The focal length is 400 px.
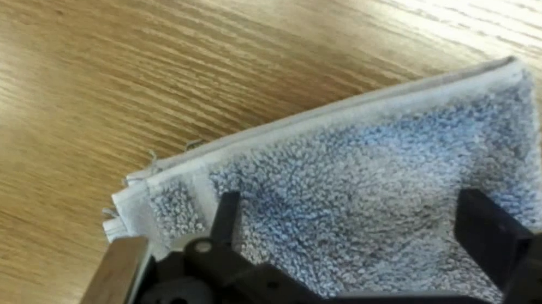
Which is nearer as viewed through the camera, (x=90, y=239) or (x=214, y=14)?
(x=214, y=14)

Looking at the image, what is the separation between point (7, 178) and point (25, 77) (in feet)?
0.156

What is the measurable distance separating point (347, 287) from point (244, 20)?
11.8 centimetres

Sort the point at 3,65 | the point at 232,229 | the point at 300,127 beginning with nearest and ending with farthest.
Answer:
1. the point at 232,229
2. the point at 300,127
3. the point at 3,65

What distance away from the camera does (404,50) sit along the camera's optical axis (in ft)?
0.540

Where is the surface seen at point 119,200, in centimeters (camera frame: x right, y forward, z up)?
(-6.0, 16.2, -2.0)

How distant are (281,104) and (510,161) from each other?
0.092 m

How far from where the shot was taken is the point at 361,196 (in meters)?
0.152

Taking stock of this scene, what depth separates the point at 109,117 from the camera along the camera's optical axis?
0.590 ft

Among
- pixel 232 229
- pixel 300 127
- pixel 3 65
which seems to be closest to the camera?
pixel 232 229

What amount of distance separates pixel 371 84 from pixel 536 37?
68 mm

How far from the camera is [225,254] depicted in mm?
112

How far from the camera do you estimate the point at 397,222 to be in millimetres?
154

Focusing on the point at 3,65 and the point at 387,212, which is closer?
the point at 387,212

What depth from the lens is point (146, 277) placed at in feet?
0.345

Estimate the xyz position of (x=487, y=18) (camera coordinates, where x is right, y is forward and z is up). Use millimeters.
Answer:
(87, 160, 54)

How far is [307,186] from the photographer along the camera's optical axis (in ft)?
0.504

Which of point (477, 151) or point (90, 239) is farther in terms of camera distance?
point (90, 239)

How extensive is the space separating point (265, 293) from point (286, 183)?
0.227 ft

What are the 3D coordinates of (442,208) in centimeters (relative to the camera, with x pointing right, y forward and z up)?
(6.7, 15.3, -2.2)

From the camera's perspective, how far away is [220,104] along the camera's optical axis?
0.573 ft

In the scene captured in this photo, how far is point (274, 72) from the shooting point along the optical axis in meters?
0.171

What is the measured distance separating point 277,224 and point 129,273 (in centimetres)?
6.7
